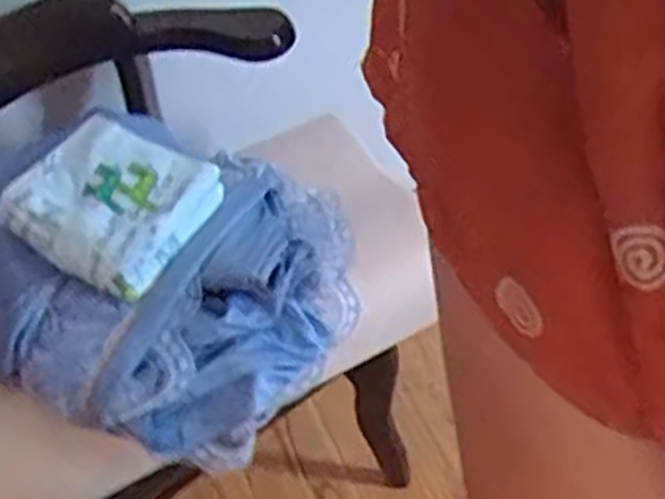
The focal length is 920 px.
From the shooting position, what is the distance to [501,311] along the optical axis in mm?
259

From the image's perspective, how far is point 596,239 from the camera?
217 millimetres

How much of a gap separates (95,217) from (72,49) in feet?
1.56

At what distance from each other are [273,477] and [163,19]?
2.502 ft

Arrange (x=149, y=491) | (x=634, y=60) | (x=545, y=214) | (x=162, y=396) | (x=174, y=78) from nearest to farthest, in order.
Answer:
1. (x=634, y=60)
2. (x=545, y=214)
3. (x=162, y=396)
4. (x=149, y=491)
5. (x=174, y=78)

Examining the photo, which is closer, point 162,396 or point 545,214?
point 545,214

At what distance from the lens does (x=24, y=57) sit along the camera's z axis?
1273mm

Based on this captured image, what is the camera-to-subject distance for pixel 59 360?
37.91 inches

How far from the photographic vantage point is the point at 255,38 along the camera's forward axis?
3.651ft

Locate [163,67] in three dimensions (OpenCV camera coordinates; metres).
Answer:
(-0.231, -0.250, 1.288)

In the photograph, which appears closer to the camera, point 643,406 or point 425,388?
point 643,406

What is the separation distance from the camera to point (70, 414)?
93.8cm

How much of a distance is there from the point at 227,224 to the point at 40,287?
208 millimetres

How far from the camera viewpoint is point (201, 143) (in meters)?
1.35

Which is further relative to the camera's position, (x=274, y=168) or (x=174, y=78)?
(x=174, y=78)

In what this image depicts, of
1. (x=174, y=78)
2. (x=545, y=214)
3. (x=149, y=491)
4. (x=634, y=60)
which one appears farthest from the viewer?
(x=174, y=78)

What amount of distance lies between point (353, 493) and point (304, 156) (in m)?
0.62

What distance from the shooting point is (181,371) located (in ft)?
3.11

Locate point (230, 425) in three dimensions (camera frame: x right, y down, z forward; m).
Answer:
(-0.107, 0.184, 0.965)

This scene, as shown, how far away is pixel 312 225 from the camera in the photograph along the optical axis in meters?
1.04

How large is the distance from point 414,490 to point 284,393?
22.01 inches

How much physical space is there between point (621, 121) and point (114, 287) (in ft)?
2.65

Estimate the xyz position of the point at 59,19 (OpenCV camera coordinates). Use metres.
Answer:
(-0.372, -0.313, 1.287)
